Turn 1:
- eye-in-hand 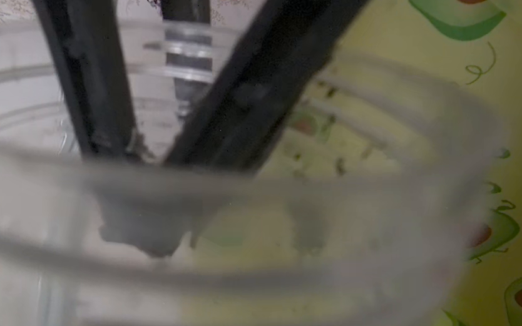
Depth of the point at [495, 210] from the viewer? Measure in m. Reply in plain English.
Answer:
The point at [495, 210] appears at a camera distance of 0.314 m.
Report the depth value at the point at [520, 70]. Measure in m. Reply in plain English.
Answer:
The distance from the camera to the point at [520, 70] is 0.238 m.
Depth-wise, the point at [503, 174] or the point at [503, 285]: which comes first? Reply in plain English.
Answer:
Between the point at [503, 174] and the point at [503, 285], the lens is nearest to the point at [503, 174].
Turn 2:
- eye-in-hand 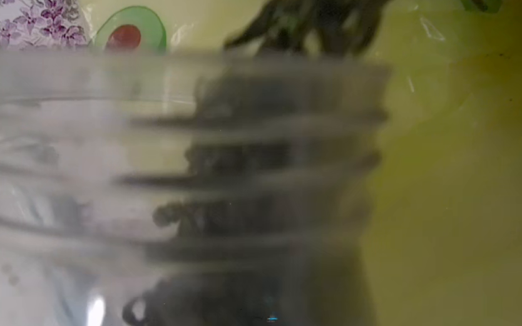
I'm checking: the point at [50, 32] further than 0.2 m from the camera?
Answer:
yep
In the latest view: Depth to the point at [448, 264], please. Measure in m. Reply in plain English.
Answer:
Judging by eye, the point at [448, 264] is 0.173 m from the camera.
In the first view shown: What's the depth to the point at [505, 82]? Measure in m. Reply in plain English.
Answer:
The z-distance from the camera to the point at [505, 82] is 0.244 m.
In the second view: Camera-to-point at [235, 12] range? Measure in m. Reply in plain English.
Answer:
The image puts the point at [235, 12] at a depth of 0.251 m.
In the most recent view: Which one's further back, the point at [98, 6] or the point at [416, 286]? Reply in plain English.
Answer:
Between the point at [416, 286] and the point at [98, 6], the one that lies farther from the camera is the point at [98, 6].
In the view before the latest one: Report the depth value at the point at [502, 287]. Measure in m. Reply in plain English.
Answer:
In camera coordinates, the point at [502, 287] has a depth of 0.342 m.
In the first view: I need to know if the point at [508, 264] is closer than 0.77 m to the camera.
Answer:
yep
